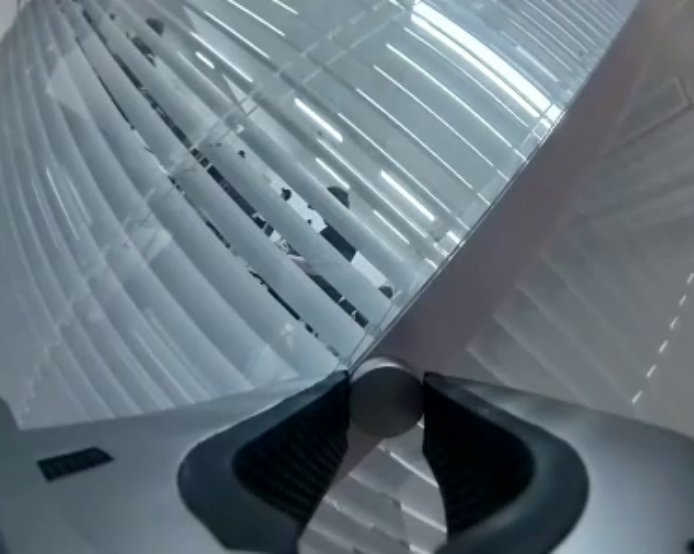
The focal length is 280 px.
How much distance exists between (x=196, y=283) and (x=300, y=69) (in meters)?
0.148

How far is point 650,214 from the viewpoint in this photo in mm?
135

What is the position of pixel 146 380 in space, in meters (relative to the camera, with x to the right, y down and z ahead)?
(-0.123, 0.066, 0.156)

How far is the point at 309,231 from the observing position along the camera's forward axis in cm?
15.3

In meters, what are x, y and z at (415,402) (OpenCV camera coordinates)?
(0.026, 0.051, 0.107)

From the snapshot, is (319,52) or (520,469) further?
(319,52)

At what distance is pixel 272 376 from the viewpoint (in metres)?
0.153

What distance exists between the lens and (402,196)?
5.93 inches

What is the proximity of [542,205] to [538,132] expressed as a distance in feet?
0.254

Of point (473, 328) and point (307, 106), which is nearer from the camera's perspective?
point (473, 328)

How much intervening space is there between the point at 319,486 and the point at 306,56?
23.1 cm

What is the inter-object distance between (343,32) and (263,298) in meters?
0.185

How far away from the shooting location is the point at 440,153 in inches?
5.87

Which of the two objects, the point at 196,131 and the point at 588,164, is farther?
the point at 196,131

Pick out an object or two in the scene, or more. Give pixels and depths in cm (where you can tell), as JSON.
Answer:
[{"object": "round silver knob", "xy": [384, 404], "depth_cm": 10.9}, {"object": "bead chain", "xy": [693, 276]}]

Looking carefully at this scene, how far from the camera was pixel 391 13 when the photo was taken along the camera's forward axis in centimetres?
15.0

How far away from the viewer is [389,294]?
0.149 metres

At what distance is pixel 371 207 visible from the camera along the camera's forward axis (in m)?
0.152
